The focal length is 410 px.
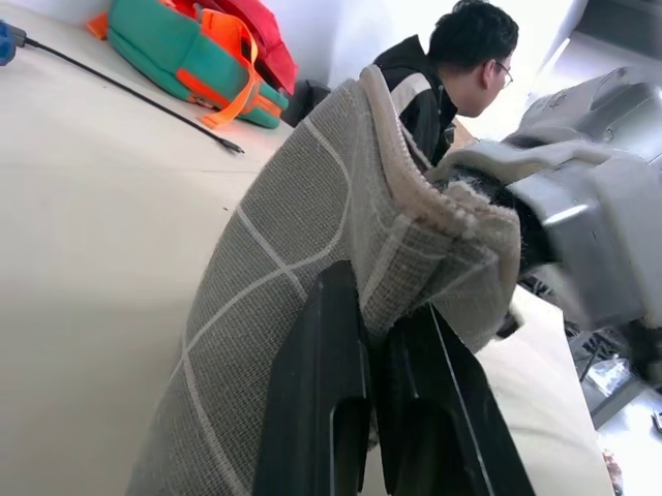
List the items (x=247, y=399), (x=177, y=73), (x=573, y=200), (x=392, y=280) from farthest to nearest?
(x=177, y=73) > (x=573, y=200) > (x=247, y=399) > (x=392, y=280)

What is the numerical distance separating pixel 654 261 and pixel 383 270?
0.092m

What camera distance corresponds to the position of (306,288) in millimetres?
99

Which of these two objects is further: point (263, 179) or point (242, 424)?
point (263, 179)

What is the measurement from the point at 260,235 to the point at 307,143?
3.0 centimetres

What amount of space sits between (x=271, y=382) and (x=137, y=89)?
19.80 inches

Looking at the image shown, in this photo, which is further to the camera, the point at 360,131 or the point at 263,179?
the point at 263,179

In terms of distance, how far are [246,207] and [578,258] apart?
0.097 m

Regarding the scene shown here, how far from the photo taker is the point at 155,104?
1.488 ft

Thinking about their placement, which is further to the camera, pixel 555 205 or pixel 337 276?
pixel 555 205

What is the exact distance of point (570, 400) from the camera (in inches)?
14.93

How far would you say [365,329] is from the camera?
65mm

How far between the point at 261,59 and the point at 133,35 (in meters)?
0.176

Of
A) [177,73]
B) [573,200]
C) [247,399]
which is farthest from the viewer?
[177,73]

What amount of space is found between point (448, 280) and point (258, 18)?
61.8 centimetres

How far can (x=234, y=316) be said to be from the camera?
0.100 m

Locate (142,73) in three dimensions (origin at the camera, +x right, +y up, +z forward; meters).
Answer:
(-0.249, 0.237, 0.541)

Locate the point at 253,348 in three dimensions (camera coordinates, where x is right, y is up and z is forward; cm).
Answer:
(-1.7, -2.2, 9.2)

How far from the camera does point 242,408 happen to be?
0.270ft

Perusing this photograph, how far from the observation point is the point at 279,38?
0.605 metres

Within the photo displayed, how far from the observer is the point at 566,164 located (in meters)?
0.123

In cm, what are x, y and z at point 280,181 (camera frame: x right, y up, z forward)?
(-1.4, 2.0, 11.9)

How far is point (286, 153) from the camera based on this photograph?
122 millimetres
